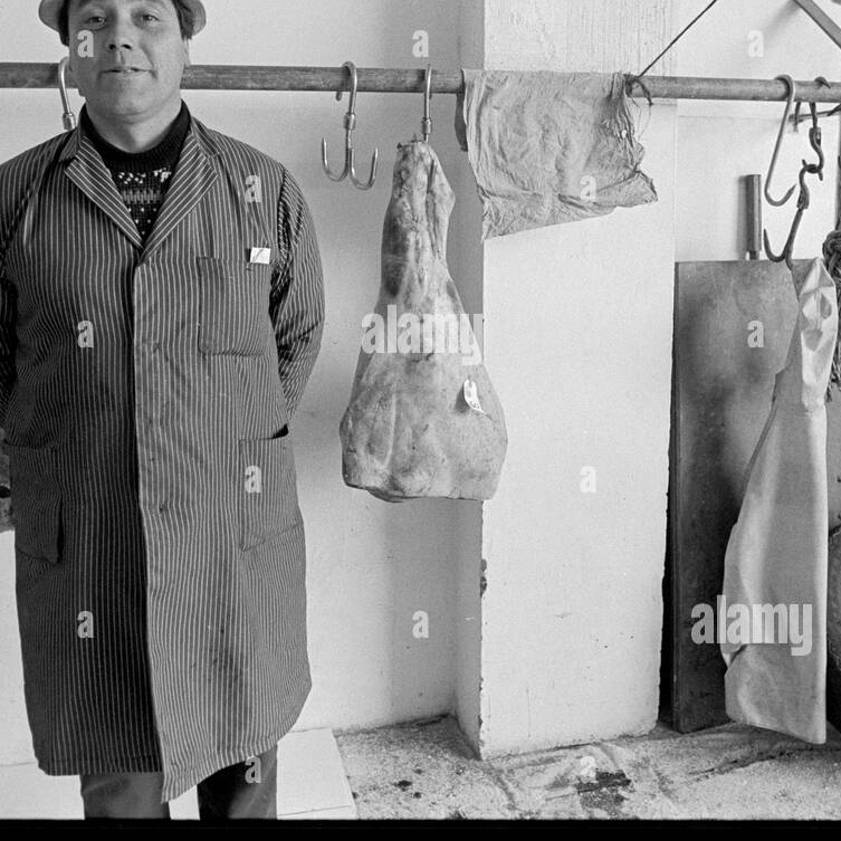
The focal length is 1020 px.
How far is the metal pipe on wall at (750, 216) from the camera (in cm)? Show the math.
Endpoints: (751, 174), (753, 260)
True span ≈ 18.9 cm
Span in the image = √((753 − 751)² + (260 − 174)²) = 86 px
Distance = focal length × true span ÷ span in the image = 1020 × 18.9 ÷ 86 = 224.2 cm
